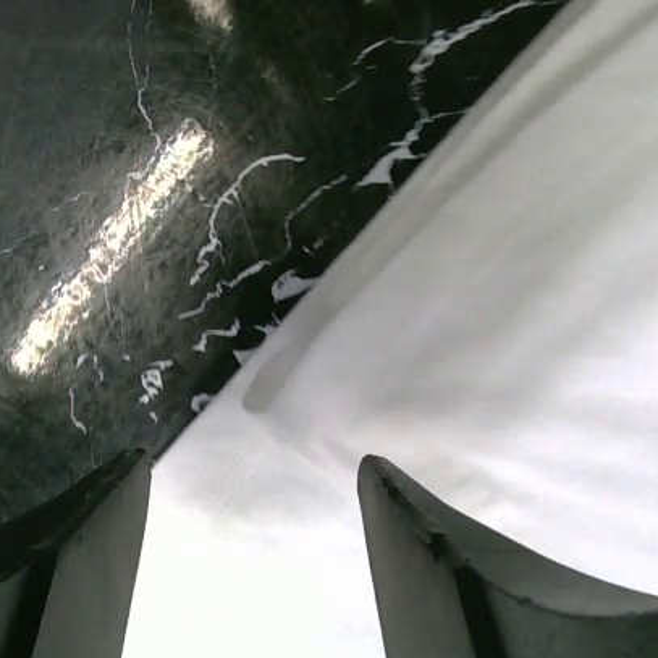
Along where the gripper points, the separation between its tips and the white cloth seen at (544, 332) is 3.3 cm.
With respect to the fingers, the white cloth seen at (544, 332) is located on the right.
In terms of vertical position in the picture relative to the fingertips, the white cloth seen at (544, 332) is further up.
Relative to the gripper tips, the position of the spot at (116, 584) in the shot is lower.
